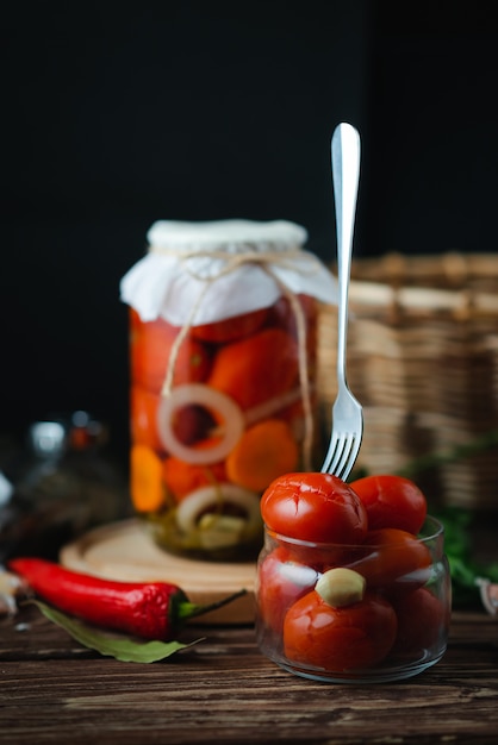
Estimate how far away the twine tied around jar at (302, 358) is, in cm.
90.9
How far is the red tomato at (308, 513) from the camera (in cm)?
74.3
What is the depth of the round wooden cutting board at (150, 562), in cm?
92.8
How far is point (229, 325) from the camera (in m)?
0.900
